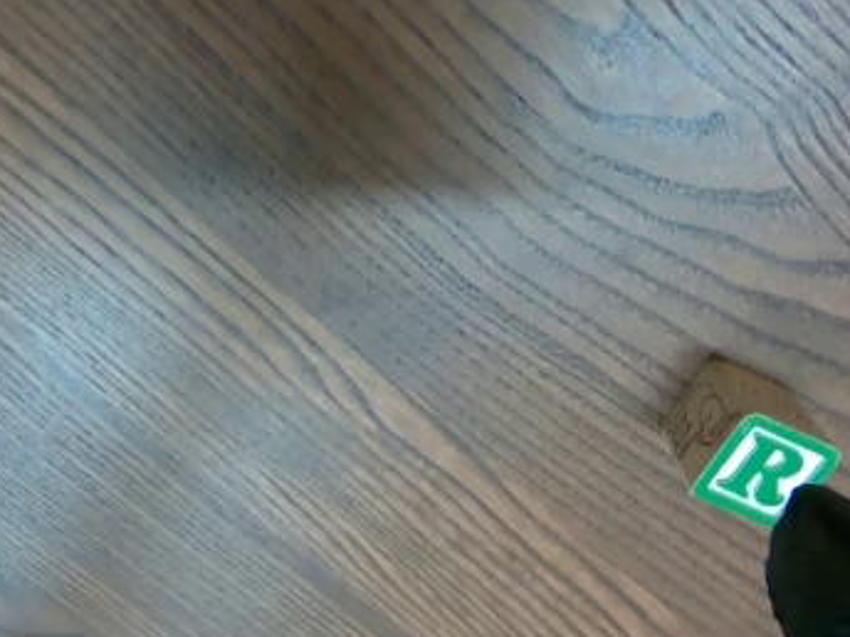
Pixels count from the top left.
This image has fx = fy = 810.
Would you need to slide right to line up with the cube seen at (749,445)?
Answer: yes
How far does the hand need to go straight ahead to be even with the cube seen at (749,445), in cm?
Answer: 9.8 cm
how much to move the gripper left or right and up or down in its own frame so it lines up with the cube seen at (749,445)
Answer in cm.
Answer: 10.9 cm right, 7.0 cm down
